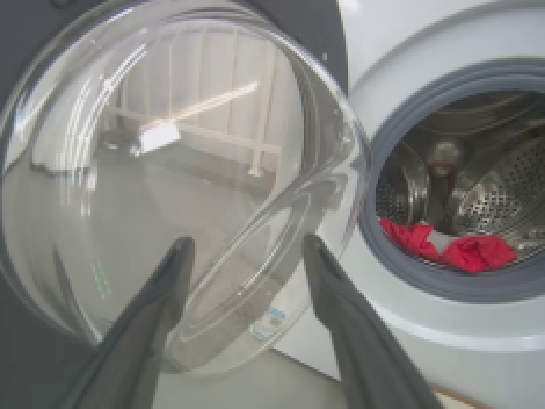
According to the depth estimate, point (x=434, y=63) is 36.2 cm from the camera.
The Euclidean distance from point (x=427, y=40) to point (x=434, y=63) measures 3.0 cm.
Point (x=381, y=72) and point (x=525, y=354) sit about 47.0 cm from each other.
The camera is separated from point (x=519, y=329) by 44.3 cm.
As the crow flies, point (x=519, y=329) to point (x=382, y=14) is 49.9 cm.
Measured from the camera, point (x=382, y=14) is 34.5 cm away.
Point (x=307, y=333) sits 58.9 cm from the camera.
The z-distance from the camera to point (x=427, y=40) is 35.4 cm.
